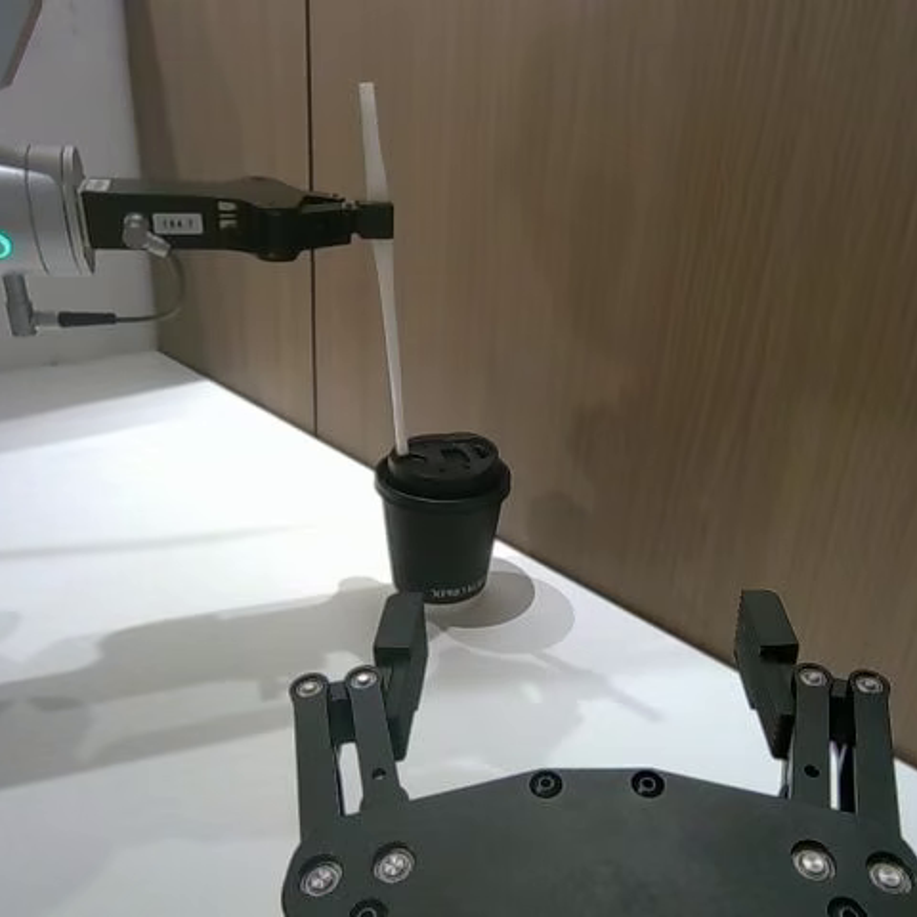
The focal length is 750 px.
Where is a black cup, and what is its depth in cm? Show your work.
Pixel: (444, 491)
Edge pixels: (442, 434), (442, 602)
Span in pixels = 602 - 434 = 168 px
True span: about 11.2 cm
Depth = focal length * true span / span in pixels = 750 * 11.2 / 168 = 50.0 cm
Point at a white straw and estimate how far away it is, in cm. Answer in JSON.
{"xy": [388, 258], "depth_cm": 41.2}
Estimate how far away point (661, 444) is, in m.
0.480
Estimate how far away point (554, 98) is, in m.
0.464
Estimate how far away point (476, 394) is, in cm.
58.6
